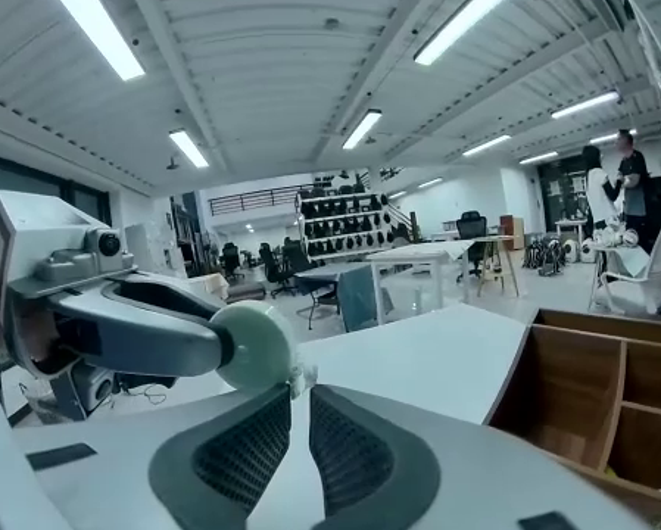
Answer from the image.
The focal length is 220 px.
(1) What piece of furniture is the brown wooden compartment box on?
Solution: The white table
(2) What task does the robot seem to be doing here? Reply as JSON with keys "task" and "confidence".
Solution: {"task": "handling items at a white table using the gripper and another robot arm", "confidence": "low"}
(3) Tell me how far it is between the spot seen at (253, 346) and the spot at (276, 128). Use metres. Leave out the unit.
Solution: 3.9
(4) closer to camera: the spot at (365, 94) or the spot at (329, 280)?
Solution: spot at (329, 280)
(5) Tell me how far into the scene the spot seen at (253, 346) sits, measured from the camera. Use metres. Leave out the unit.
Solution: 0.1
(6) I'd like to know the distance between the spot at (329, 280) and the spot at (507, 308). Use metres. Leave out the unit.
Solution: 1.9
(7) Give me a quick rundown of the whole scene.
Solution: A wrist-camera view over a white table in a large, bright workshop or office, with dark gripper fingers in the foreground and another robot arm at the left. A pale green round object is near the gripper tips, and a brown compartmented wooden box is on the right. Behind are desks, office chairs, a rack of dark items and two people standing at the far right.
